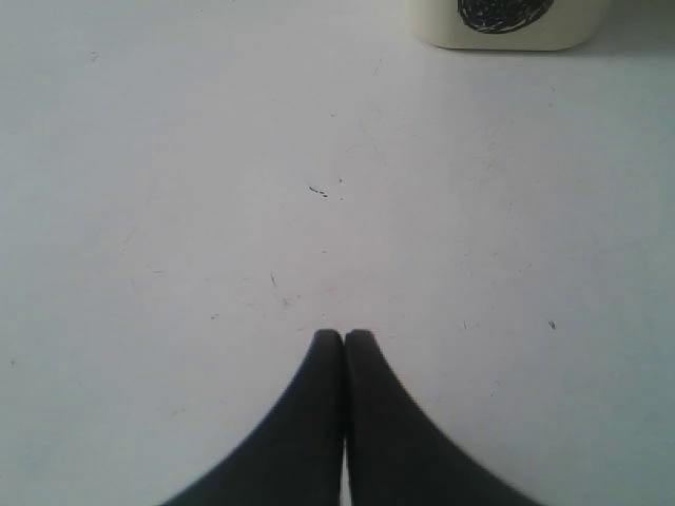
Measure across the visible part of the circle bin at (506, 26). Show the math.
True size ≈ 13.9 cm
Edges: (412, 25), (599, 25)
Size in pixels = 599 − 412 = 187 px
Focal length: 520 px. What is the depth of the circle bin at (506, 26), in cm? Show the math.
Depth = focal length × true size ÷ size in pixels = 520 × 13.9 ÷ 187 = 38.7 cm
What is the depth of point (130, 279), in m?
0.281
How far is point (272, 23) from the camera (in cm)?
47.4
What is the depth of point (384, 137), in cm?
35.3
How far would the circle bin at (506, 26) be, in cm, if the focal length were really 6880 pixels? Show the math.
Depth = focal length × true size ÷ size in pixels = 6880 × 13.9 ÷ 187 = 511.4 cm
